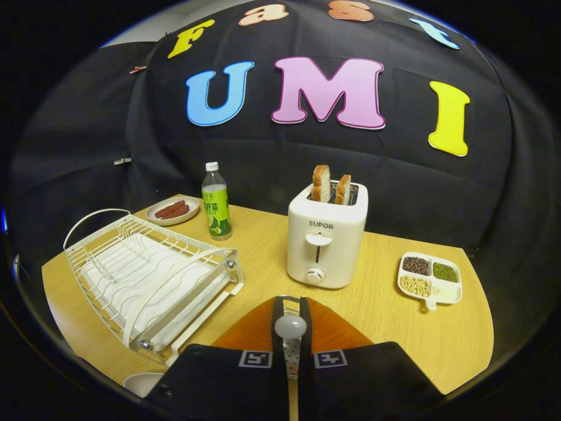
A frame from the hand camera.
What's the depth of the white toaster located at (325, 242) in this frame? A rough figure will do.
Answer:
0.27 metres
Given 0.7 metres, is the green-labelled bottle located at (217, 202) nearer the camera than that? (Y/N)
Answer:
Y
